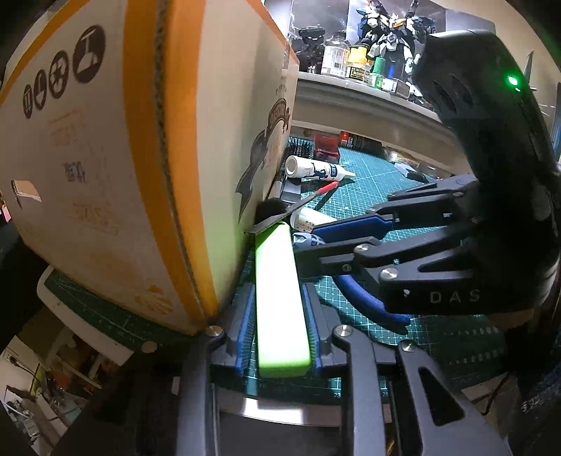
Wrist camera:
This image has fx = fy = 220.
1. Find which of the raised shelf seen at (368,101) and the cardboard box seen at (105,158) lies farther from the camera.
the raised shelf
2. Find which of point (128,333) and point (417,301) lies farther from the camera.
point (128,333)
3. Find which of point (166,324) and point (205,356) lies farther from the camera.
point (166,324)
4. Find which of point (209,113) and point (452,236) lies farther from the camera.
point (452,236)
5. How far does point (302,189) lie from the point of view of this shot?
24.0 centimeters
6. If you stretched a string from point (302,189) straight to point (209,113), how long would it be?
19.4 centimeters
